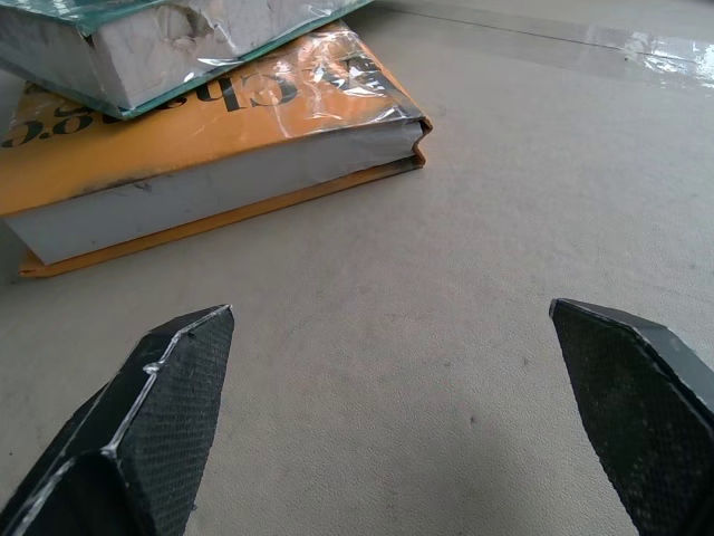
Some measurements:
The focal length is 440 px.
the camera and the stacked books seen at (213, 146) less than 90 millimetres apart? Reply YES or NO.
NO
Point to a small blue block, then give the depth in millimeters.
I can't see the small blue block here.
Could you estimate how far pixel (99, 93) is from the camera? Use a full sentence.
Seen from the camera, pixel (99, 93) lies at a depth of 162 millimetres.
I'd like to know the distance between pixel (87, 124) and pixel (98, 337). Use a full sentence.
The segment joining pixel (87, 124) and pixel (98, 337) has a length of 92 millimetres.
